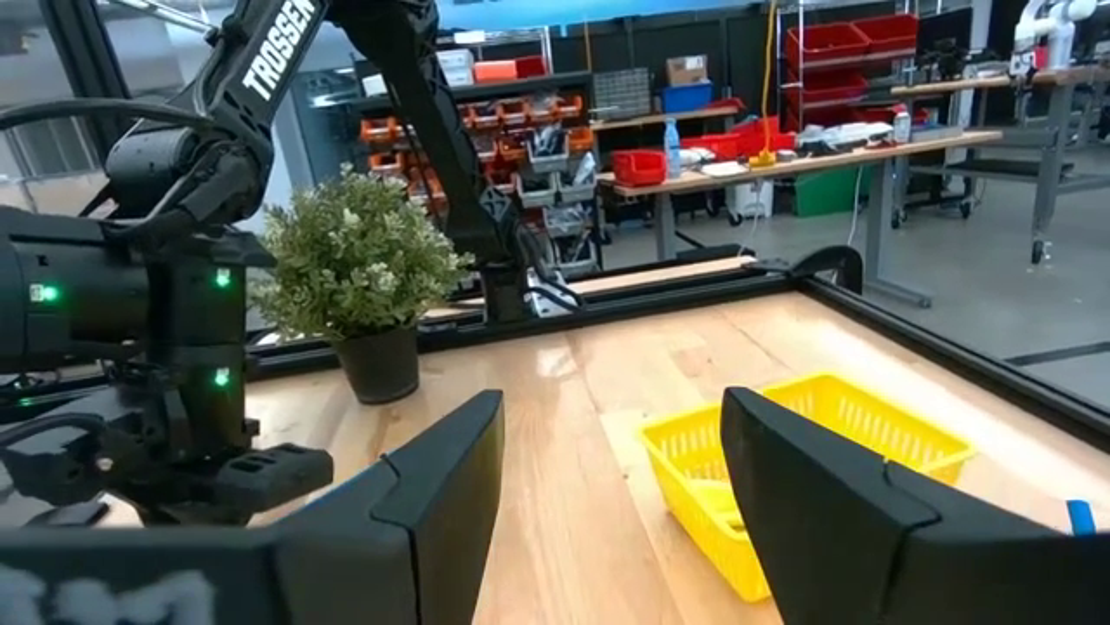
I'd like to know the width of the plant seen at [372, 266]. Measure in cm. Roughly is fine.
Approx. 16 centimeters.

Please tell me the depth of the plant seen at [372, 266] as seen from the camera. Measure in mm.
Approx. 468 millimeters.

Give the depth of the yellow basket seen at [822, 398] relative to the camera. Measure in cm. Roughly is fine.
Approx. 38 centimeters.

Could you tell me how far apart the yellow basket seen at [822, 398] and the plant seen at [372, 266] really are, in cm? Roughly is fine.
Approx. 36 centimeters.

